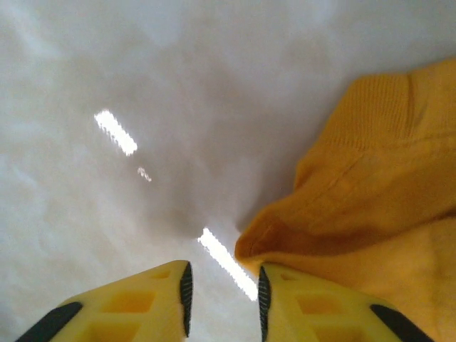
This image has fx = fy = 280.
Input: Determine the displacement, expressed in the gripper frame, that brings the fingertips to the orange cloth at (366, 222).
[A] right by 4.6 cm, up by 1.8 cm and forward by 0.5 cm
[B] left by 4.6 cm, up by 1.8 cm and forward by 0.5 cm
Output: A
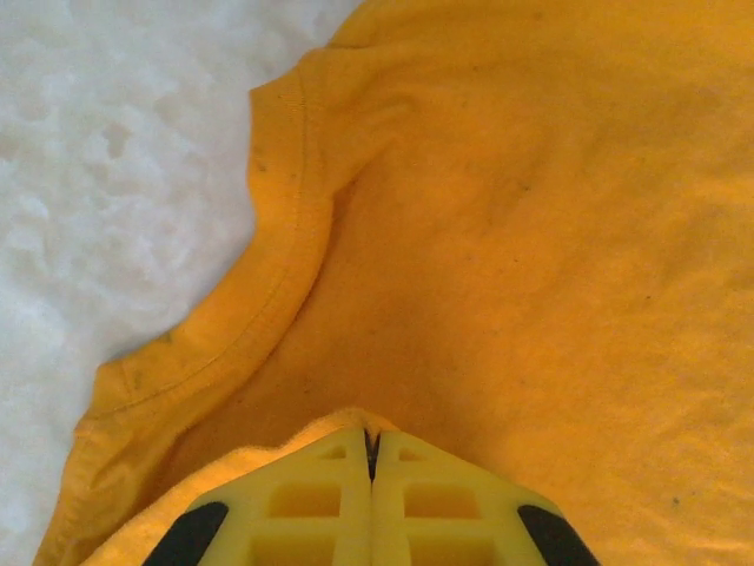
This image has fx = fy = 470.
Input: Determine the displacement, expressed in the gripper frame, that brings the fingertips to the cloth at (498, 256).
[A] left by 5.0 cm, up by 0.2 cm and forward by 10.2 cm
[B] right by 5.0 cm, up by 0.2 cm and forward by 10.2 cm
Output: B
